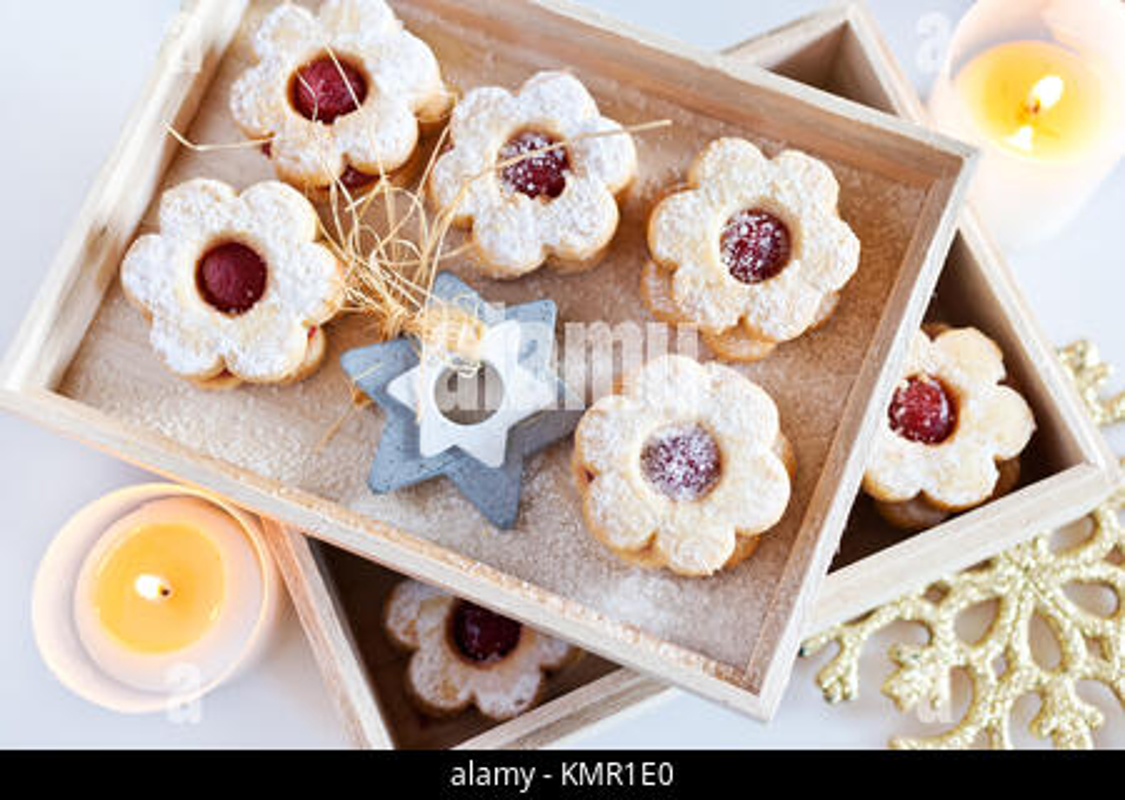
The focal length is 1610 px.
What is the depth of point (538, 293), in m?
0.395
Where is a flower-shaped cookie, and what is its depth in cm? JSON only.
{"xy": [236, 283], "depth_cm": 38.4}
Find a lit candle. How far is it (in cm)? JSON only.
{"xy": [153, 596], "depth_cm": 42.4}
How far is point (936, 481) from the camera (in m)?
0.404
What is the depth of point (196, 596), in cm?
43.1
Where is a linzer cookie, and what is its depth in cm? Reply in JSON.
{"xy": [748, 248], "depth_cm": 38.6}
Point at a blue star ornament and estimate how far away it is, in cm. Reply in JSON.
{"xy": [468, 443], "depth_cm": 37.7}
